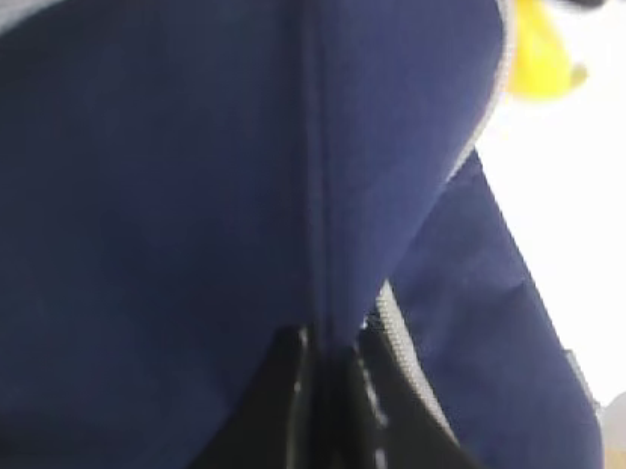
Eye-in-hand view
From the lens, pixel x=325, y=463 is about 10.4 cm away.
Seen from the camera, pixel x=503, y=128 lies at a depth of 43.9 cm.
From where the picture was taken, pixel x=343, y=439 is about 10.0 cm away.
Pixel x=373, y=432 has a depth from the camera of 8.7 cm.
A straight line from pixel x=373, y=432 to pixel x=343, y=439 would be 1.4 cm long.
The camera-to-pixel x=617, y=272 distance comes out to 49.6 cm.
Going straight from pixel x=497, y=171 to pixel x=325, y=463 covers 35.2 cm.
